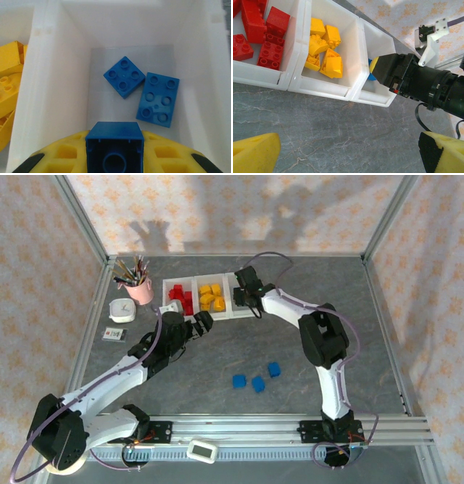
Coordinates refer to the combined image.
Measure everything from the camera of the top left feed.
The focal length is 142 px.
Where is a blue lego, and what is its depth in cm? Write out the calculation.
Location: (114, 140)
Endpoints: (86, 147), (143, 147)
Apparent size = 143 - 86 = 57 px
Physical size ≈ 2.8 cm
Distance from the camera = focal length × physical size / apparent size = 142 × 2.8 / 57 = 7.0 cm
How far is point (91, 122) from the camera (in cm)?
15.9
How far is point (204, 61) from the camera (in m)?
0.088
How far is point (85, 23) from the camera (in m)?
0.125
